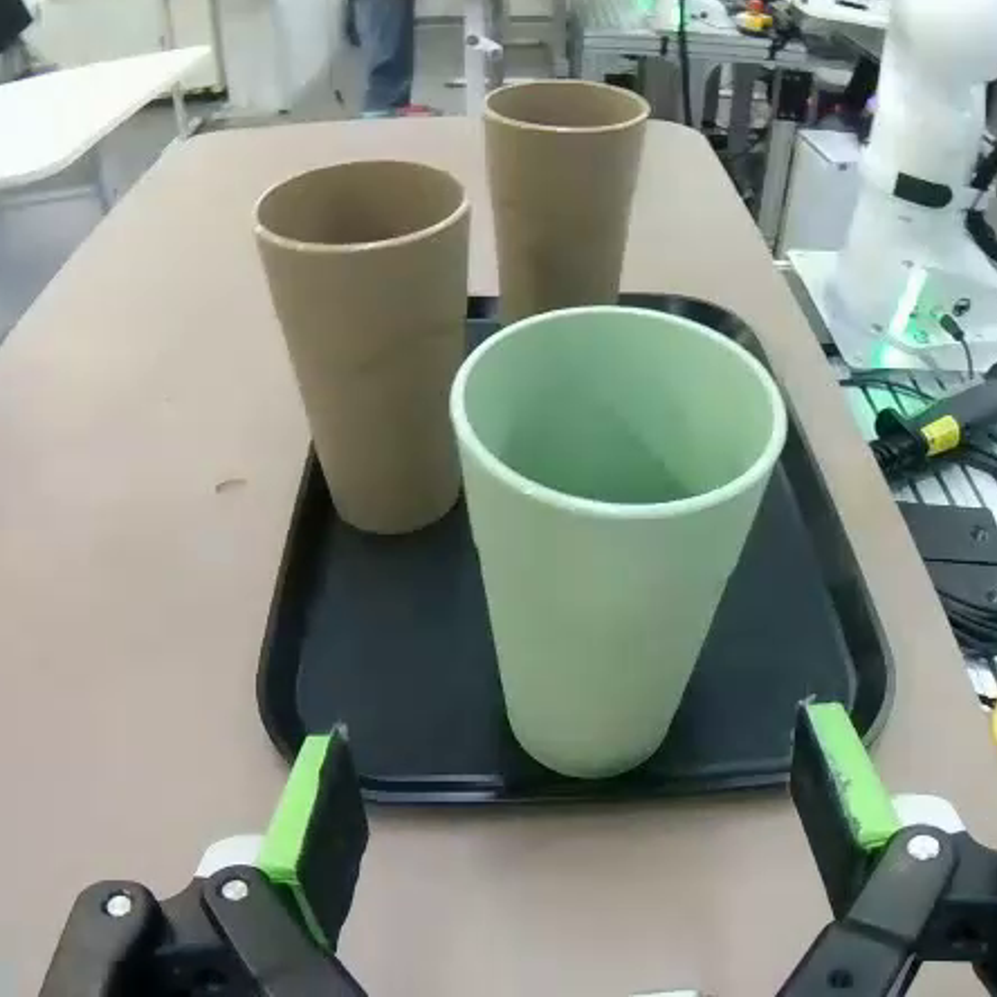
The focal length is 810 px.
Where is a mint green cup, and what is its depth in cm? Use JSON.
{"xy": [620, 434], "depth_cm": 26.3}
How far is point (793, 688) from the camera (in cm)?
32.8
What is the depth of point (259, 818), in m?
0.27
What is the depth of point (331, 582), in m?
0.35
